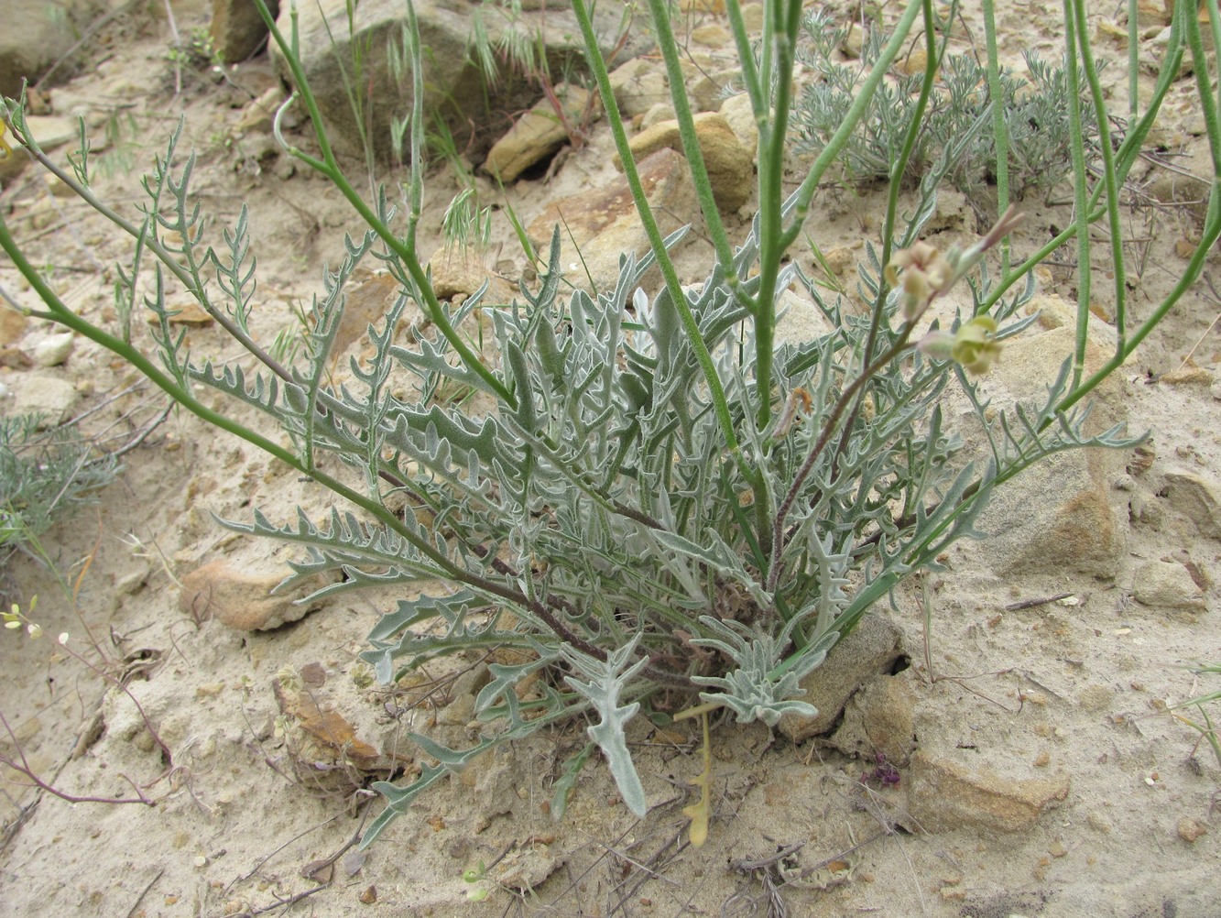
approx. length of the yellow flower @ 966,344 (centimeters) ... 2
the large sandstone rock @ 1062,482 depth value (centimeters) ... 59
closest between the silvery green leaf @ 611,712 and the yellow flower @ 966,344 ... yellow flower
